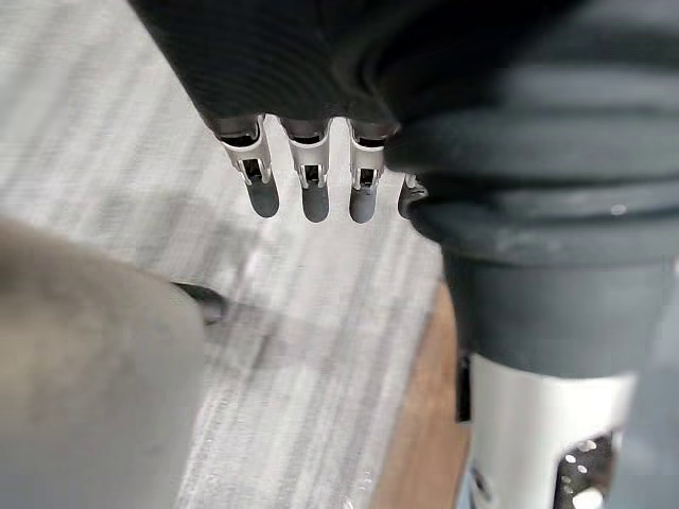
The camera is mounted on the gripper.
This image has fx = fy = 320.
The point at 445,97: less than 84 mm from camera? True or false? true
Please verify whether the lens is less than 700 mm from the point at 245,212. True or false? true
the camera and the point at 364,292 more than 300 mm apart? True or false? true
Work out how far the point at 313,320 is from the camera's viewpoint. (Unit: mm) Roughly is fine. about 591 mm
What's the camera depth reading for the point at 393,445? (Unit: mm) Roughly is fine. about 604 mm
